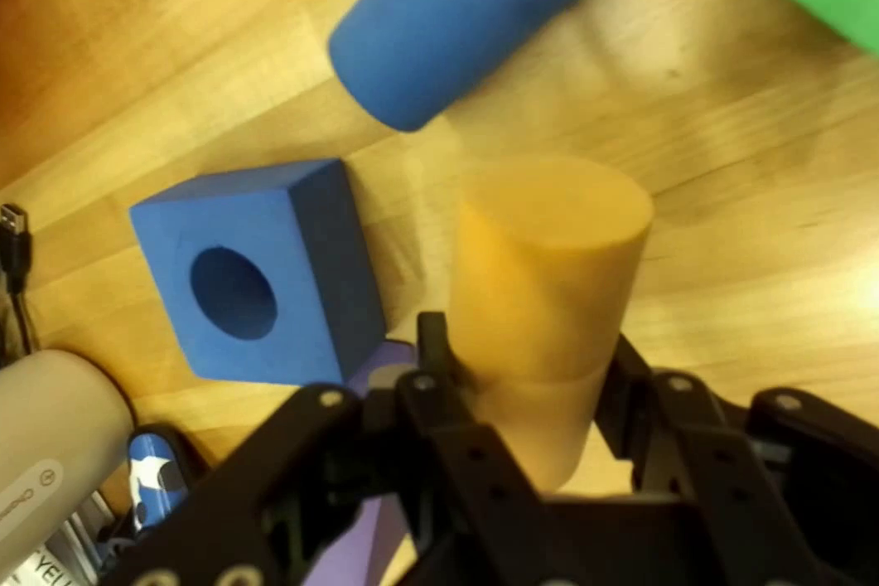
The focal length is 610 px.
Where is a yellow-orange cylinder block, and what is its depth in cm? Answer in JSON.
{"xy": [548, 262], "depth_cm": 10.8}
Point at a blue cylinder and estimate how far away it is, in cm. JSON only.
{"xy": [432, 56], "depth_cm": 15.8}
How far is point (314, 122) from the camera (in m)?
0.221
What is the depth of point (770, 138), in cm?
16.6
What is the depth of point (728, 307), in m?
0.192
